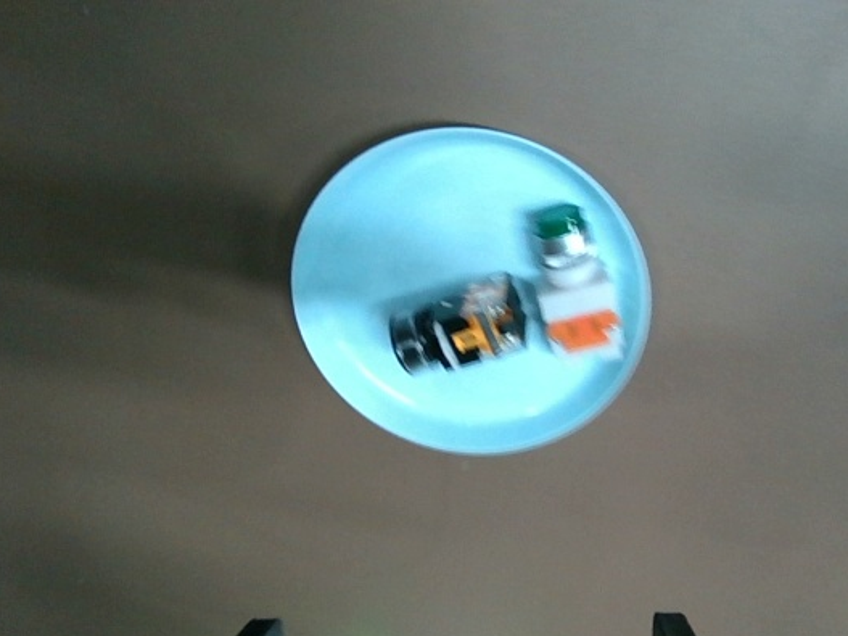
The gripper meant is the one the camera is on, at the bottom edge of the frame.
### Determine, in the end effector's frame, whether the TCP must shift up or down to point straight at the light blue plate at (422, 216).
Move up.

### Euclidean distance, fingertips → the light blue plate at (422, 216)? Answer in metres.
0.21 metres away.

